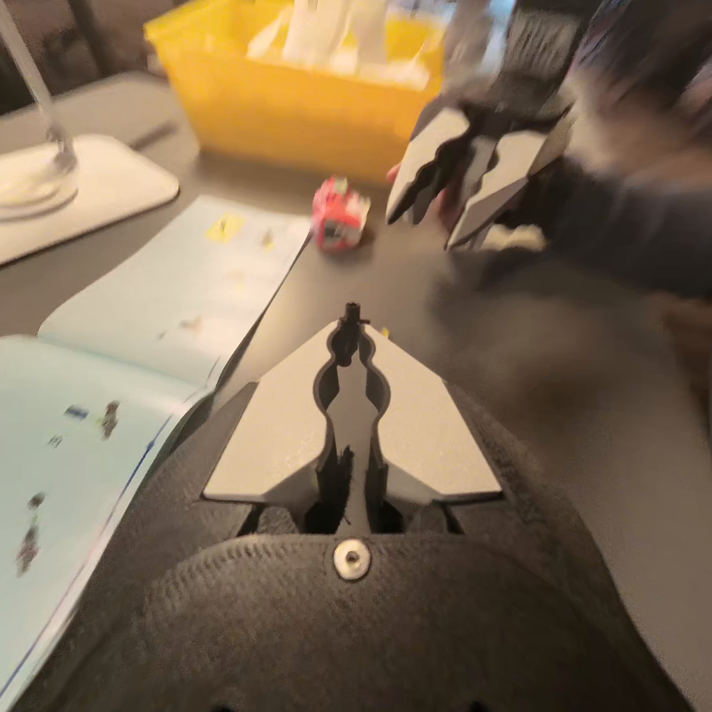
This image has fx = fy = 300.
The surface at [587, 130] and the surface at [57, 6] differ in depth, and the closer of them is the surface at [587, 130].
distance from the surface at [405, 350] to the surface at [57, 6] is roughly 187.0 inches
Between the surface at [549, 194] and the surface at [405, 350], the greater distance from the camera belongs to the surface at [549, 194].
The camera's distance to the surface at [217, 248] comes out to 10.5 inches.
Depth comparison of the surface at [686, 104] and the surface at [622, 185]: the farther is the surface at [686, 104].
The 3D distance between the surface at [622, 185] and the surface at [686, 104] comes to 191.7 inches.
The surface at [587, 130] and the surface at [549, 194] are 20.1 inches apart.
